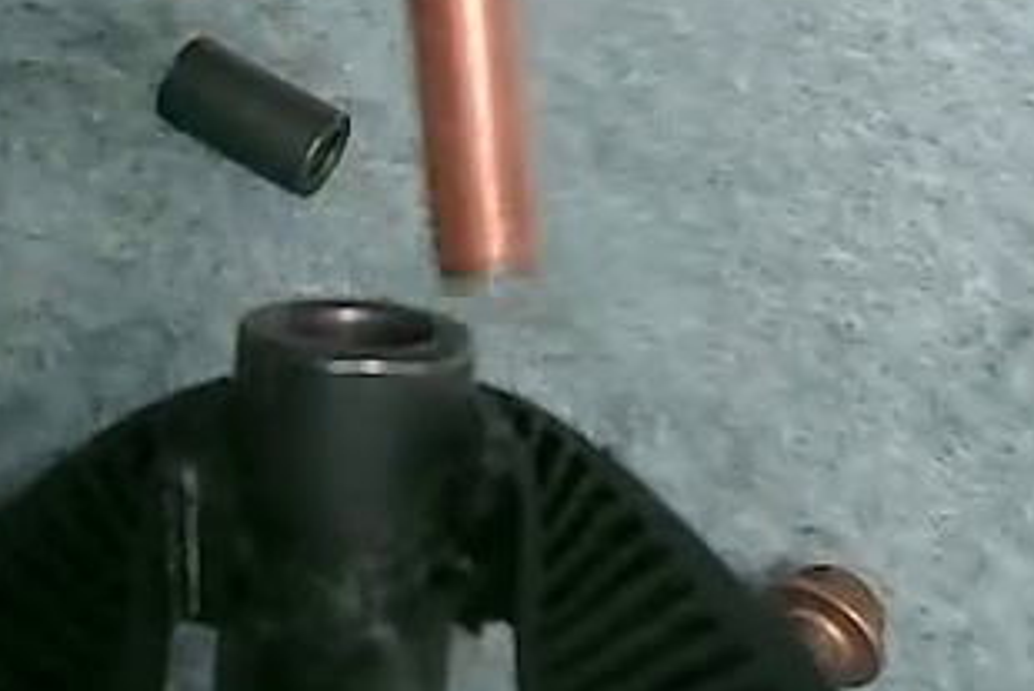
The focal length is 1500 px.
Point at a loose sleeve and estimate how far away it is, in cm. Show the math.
Position in the image: (248, 115)
Endpoints: (167, 69), (336, 162)
Apparent size = sqrt((336 - 167)^2 + (162 - 69)^2) = 193 px
True size: about 3.6 cm
Distance from the camera = focal length * true size / apparent size = 1500 * 3.6 / 193 = 28.0 cm
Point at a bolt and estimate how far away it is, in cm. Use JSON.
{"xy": [461, 38], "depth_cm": 11.7}
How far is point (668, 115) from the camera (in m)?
0.33
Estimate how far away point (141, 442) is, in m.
0.12
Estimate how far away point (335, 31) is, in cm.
32.2
